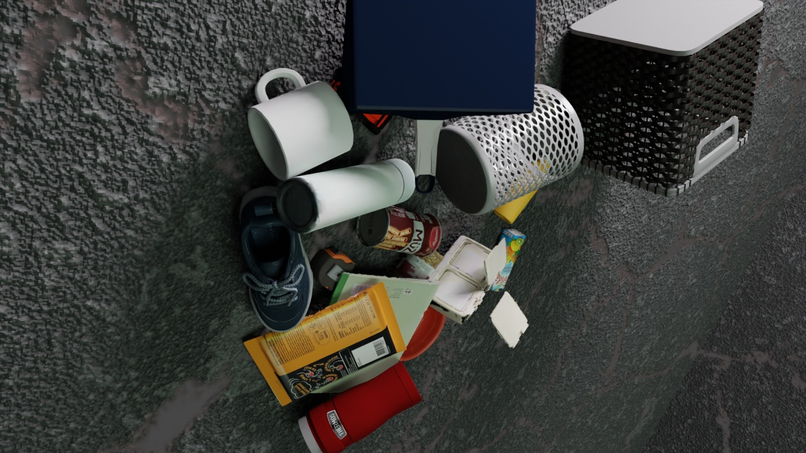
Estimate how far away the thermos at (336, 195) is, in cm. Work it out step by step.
Edges: (276, 209), (414, 178)
Physical size across the view ≈ 18.3 cm
Size in pixels = √((414 - 276)² + (209 - 178)²) = 141 px
Focal length ≈ 580 px
Distance = focal length · physical size / size in pixels = 580 · 18.3 / 141 = 75.3 cm
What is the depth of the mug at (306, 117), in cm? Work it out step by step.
Edges: (273, 69), (319, 164)
Physical size across the view ≈ 12.5 cm
Size in pixels = √((319 - 273)² + (164 - 69)²) = 106 px
Distance = focal length · physical size / size in pixels = 580 · 12.5 / 106 = 68.4 cm
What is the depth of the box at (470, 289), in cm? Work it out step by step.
Edges: (505, 241), (505, 342)
Physical size across the view ≈ 16.8 cm
Size in pixels = 342 - 241 = 101 px
Distance = focal length · physical size / size in pixels = 580 · 16.8 / 101 = 96.5 cm
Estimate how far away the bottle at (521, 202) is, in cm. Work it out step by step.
Edges: (549, 163), (500, 218)
Physical size across the view ≈ 13.7 cm
Size in pixels = √((549 - 500)² + (218 - 163)²) = 74 px
Distance = focal length · physical size / size in pixels = 580 · 13.7 / 74 = 107.4 cm
